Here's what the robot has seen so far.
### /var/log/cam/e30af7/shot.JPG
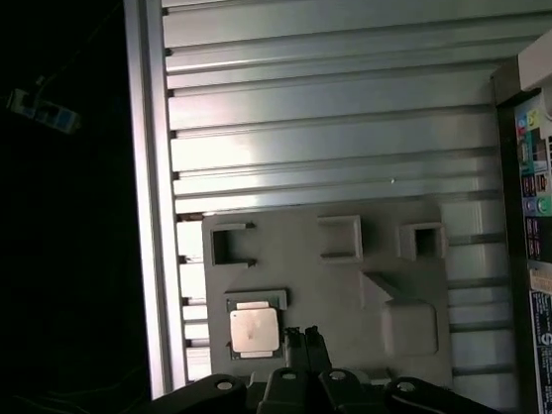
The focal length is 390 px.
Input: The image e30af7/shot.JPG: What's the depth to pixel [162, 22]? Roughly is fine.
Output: approximately 382 mm
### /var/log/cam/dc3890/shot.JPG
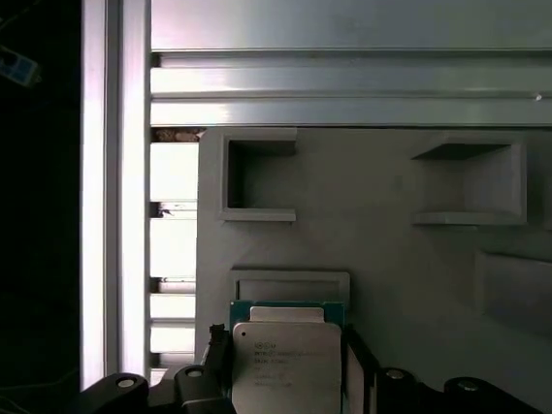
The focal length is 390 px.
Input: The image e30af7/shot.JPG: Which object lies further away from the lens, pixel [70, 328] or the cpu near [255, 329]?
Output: pixel [70, 328]
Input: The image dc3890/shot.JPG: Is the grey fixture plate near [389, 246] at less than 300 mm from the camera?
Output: yes
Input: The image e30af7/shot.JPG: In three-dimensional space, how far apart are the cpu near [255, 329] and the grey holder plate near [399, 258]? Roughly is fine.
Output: approximately 144 mm
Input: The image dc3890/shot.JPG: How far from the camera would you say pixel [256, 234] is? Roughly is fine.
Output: approximately 195 mm
